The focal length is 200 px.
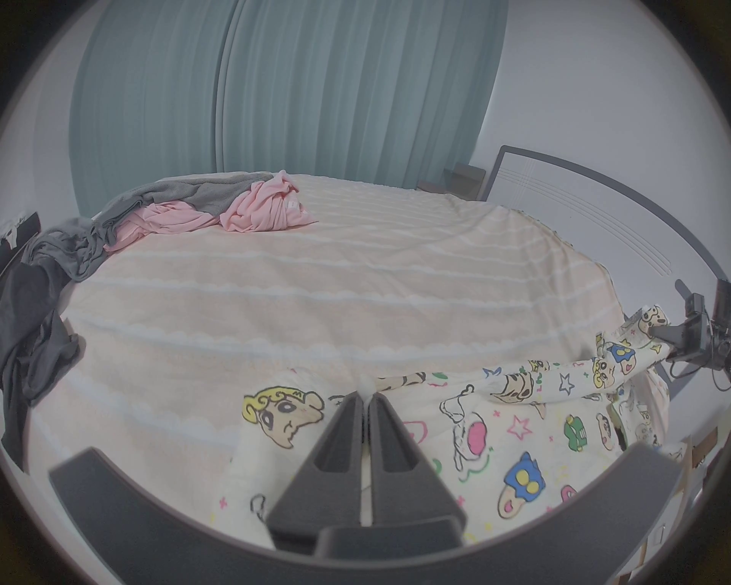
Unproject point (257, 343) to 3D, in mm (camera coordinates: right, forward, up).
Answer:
(-97, 163, -46)

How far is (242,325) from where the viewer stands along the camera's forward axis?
174 millimetres

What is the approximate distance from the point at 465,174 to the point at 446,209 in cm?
74.9

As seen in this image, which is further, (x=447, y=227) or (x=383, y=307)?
(x=447, y=227)

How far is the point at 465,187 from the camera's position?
1.193 m

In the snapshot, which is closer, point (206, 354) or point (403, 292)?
point (206, 354)

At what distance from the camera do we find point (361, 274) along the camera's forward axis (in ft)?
0.899

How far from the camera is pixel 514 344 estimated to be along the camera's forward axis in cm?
21.6

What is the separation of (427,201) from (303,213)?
25.68 inches

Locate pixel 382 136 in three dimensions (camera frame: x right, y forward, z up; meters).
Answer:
(0.116, 1.037, 0.977)

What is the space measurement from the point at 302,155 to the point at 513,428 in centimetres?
141.2

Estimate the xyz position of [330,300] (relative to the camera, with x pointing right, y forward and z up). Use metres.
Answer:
(-0.039, 0.223, -0.010)

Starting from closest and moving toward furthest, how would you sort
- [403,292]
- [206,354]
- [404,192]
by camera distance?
[206,354]
[403,292]
[404,192]

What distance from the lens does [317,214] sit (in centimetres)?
44.7

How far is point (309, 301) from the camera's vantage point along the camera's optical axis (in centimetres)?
21.7

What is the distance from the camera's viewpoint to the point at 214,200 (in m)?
0.306

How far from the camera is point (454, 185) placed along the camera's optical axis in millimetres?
1289

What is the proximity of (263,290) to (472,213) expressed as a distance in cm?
75.7

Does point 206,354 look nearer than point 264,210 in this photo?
Yes

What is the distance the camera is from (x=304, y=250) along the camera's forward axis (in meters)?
0.303

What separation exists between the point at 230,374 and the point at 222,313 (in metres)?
0.073

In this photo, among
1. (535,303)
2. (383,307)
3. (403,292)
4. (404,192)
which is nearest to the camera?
(383,307)

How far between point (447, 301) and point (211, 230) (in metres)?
0.422
